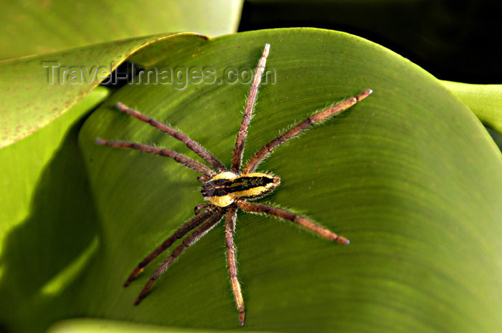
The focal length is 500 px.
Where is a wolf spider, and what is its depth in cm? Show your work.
Location: (227, 185)
Edges: (135, 303), (365, 91)
Apparent span = √((365 - 135)² + (303 - 91)²) = 313 px
True span ≈ 5.6 cm
Distance = focal length × true span / apparent span = 500 × 5.6 / 313 = 8.9 cm
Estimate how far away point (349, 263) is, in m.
0.07
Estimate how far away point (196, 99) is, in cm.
8.7
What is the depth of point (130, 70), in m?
0.10
